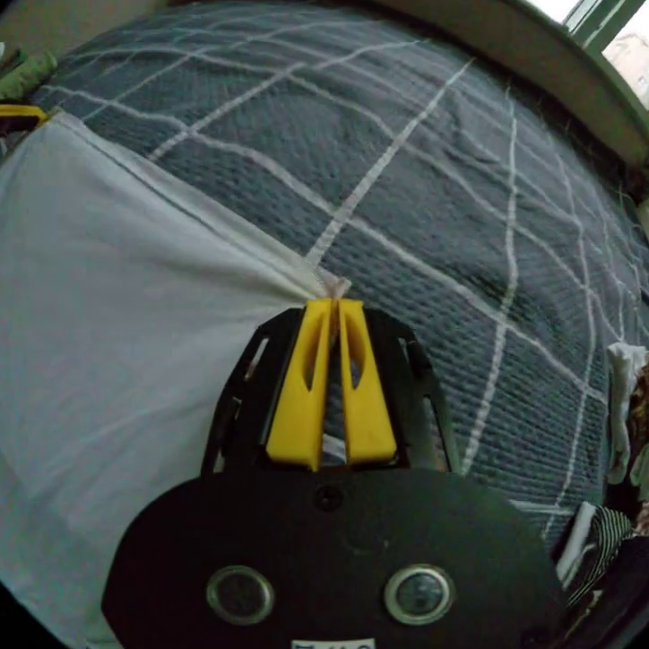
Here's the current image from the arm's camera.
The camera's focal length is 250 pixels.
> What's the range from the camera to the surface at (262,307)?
approximately 6.4 inches
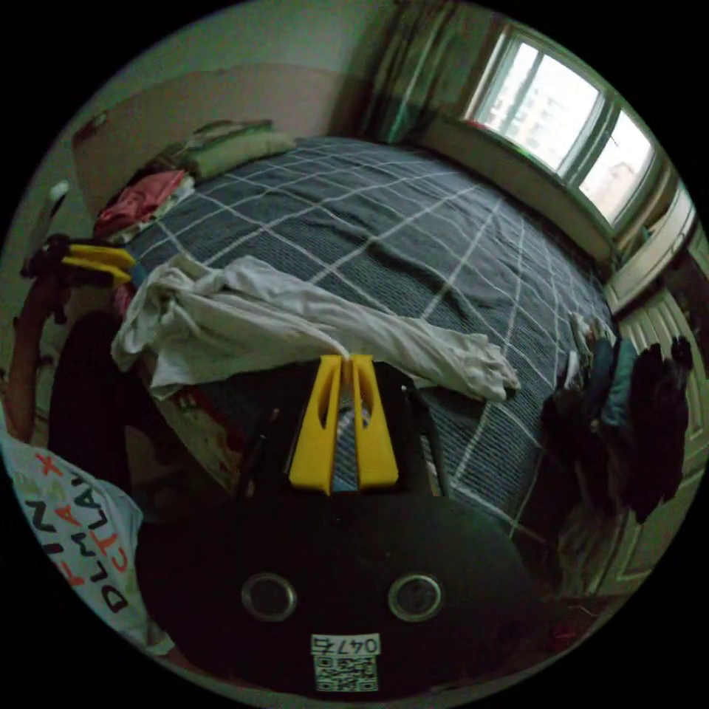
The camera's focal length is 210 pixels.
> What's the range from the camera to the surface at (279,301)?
approximately 10.6 inches
